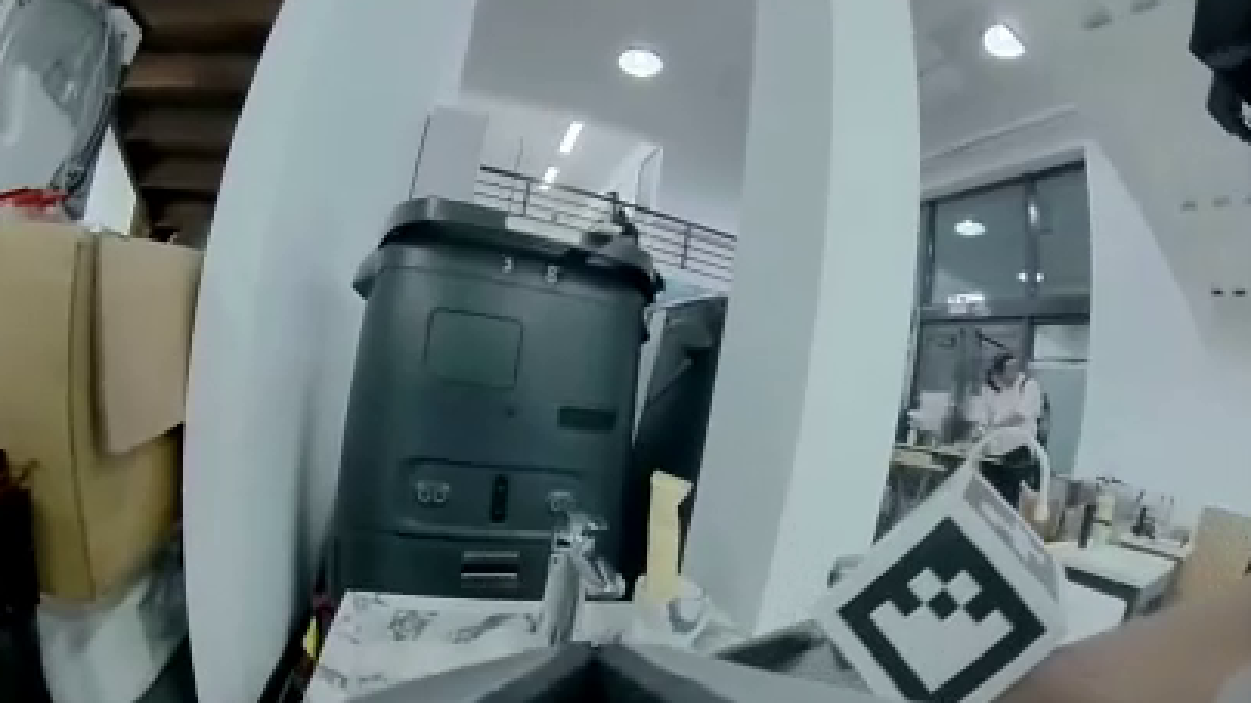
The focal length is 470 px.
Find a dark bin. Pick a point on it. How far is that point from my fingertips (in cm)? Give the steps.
Where the fingertips would meet: pixel (623, 635), depth ≈ 11.0 cm
Dark bin: pixel (496, 351), depth ≈ 78.5 cm
Forward = object depth - fingertip depth = 78.5 - 11.0 = 67.5 cm
Right of the fingertips ≈ -16.9 cm
Down from the fingertips ≈ -17.2 cm
Straight-line distance = √(forward² + right² + down²) = √(67.5² + (-16.9)² + (-17.2)²) = 71.7 cm
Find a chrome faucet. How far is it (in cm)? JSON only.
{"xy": [580, 571], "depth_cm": 43.4}
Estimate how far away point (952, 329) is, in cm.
527.7
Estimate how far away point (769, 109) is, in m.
0.716
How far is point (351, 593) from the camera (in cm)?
46.0
